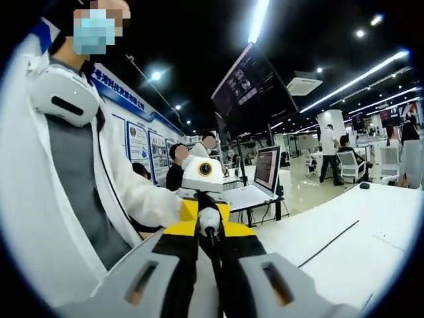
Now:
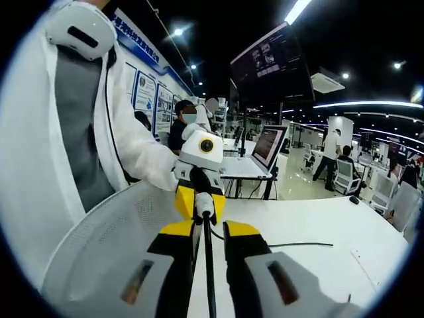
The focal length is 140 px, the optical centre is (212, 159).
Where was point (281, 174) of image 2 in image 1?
[288, 188]
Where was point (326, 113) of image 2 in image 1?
[313, 113]
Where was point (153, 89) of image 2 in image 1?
[144, 137]
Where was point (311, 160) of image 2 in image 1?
[313, 164]
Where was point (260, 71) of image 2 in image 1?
[240, 98]
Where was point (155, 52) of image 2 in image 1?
[139, 100]
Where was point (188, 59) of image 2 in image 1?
[172, 101]
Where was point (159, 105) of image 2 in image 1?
[153, 151]
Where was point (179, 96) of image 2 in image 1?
[171, 139]
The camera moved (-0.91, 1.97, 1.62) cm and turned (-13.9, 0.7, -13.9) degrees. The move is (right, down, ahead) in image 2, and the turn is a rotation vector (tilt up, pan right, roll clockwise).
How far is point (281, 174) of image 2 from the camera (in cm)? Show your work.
Match in image 1: (288, 188)
Lens distortion: too large to triangulate
Depth by eye ≈ 200.2 cm
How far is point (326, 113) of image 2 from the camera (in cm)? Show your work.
Match in image 1: (313, 113)
Lens distortion: too large to triangulate
Depth by eye ≈ 409.7 cm
